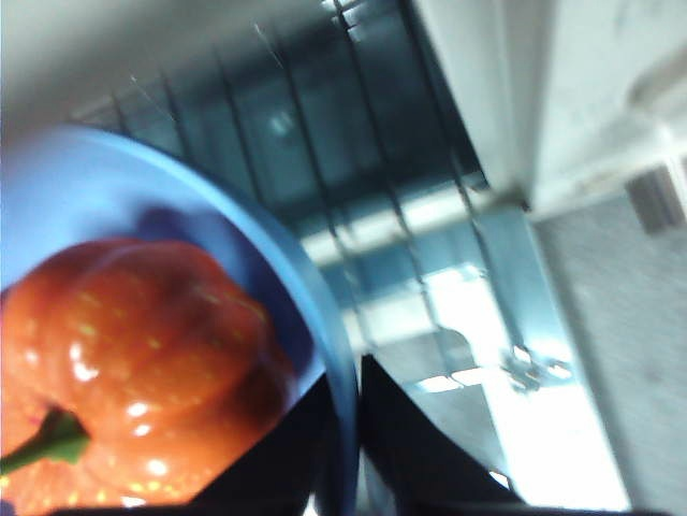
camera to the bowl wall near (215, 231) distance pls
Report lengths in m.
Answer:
0.124 meters.
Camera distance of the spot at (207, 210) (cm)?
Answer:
11.8 centimeters.
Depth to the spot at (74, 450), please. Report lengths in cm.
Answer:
10.0 centimeters.
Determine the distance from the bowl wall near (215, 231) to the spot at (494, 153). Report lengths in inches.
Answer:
2.8 inches.
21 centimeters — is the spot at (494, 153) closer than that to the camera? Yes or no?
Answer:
Yes.
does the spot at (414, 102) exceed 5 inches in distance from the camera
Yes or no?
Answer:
Yes.
